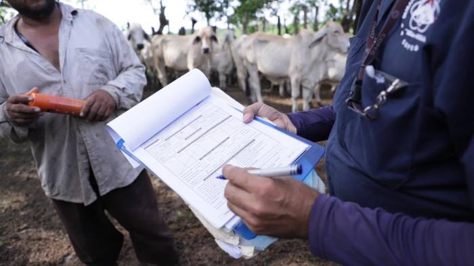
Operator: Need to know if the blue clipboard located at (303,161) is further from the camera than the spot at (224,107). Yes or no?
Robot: no
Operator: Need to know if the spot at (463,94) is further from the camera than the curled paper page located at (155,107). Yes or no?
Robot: no
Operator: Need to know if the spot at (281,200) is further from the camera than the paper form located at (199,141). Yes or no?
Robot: no
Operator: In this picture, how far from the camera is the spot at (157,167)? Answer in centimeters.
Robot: 58.1 cm
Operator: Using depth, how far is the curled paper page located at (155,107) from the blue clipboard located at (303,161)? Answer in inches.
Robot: 10.3 in
